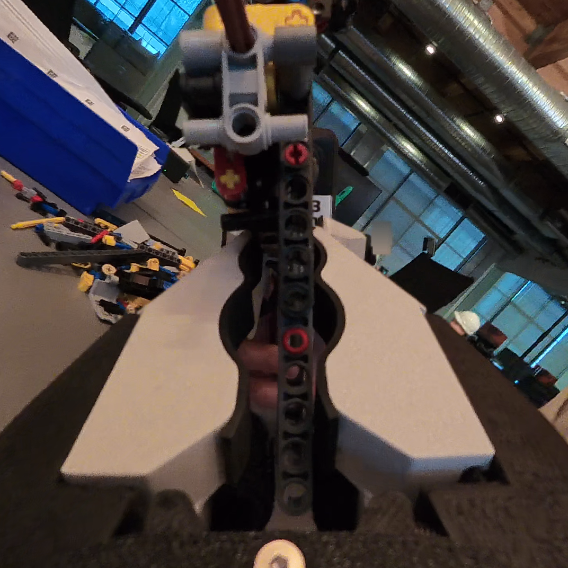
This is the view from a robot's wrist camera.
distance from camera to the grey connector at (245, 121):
89 mm.
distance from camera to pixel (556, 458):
66 mm.
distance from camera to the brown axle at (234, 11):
80 mm.
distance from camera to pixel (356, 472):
72 mm.
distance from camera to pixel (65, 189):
474 mm.
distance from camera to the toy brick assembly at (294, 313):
106 mm.
